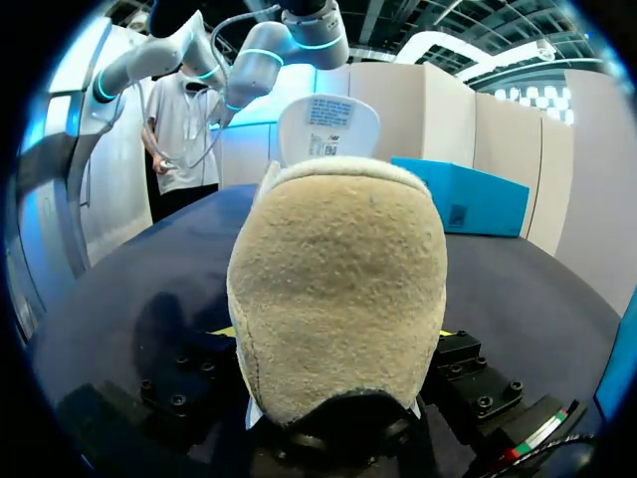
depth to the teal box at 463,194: 35.3 centimeters
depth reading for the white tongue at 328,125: 13.7 centimeters
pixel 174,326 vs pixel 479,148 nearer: pixel 174,326
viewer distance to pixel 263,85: 29.1 centimeters
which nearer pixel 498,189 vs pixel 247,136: pixel 498,189
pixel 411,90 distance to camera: 131.1 centimeters
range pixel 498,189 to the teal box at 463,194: 11.2 centimeters
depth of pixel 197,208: 48.5 centimeters
